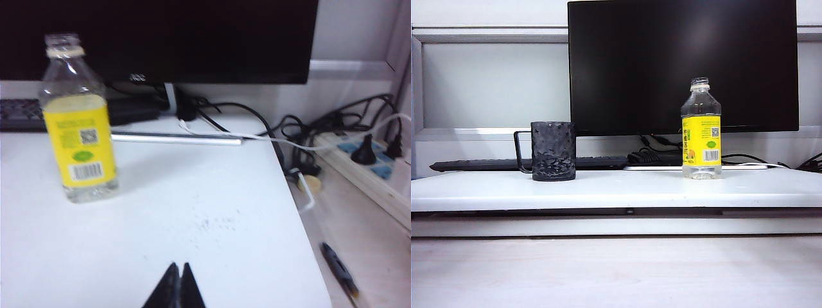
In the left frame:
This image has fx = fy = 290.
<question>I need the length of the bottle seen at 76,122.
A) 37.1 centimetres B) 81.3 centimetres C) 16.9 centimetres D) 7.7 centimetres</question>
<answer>C</answer>
